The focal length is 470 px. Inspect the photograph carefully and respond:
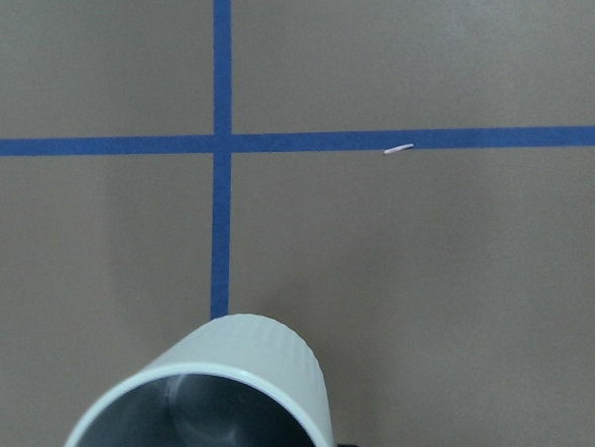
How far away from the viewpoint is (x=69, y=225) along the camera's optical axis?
265 mm

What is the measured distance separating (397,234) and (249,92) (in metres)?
0.109

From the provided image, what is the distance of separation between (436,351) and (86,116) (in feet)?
0.750

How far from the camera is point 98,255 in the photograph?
262 mm

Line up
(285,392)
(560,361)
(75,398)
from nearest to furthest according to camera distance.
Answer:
(285,392), (560,361), (75,398)

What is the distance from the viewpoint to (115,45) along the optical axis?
264 millimetres

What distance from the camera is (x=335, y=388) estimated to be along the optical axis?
244mm

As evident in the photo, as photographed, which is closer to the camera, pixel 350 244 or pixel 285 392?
pixel 285 392

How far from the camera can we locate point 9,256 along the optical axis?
269mm

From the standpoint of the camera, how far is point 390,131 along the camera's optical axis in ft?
0.799

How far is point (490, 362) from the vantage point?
0.234 m

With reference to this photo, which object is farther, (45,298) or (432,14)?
(45,298)

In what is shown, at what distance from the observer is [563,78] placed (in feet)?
0.765

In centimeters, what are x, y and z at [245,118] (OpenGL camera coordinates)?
(-2.8, 5.7, -25.3)

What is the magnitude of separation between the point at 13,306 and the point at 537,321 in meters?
0.282

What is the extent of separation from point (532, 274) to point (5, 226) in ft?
0.943

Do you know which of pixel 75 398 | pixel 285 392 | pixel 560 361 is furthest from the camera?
pixel 75 398

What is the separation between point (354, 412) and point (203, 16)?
0.227 metres

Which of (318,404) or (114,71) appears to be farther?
(114,71)

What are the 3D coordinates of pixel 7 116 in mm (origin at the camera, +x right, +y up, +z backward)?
(-169, 62, -271)

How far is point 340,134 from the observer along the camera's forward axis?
247 millimetres

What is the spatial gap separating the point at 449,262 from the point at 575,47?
0.406ft

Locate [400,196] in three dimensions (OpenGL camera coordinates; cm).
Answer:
(5.3, 1.4, -24.2)
